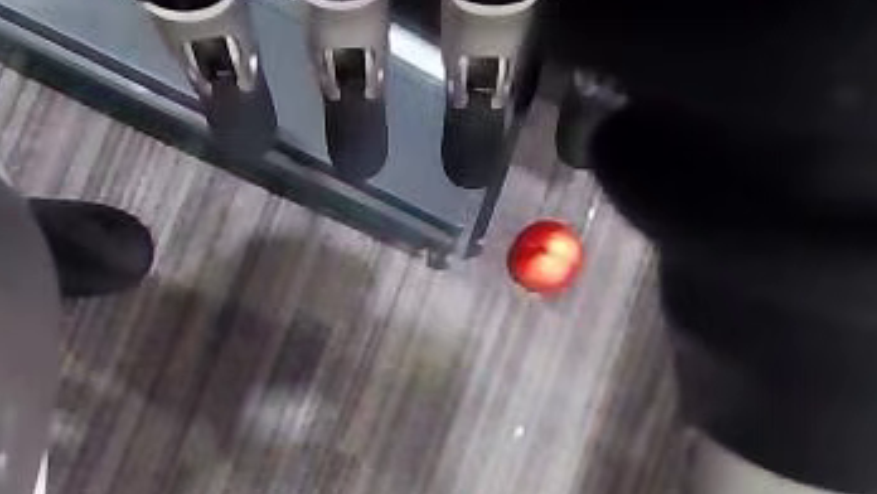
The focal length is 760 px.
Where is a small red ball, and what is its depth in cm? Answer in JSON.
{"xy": [548, 253], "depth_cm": 61.1}
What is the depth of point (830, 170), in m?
0.067
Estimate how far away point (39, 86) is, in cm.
54.6
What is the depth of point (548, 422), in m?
0.668
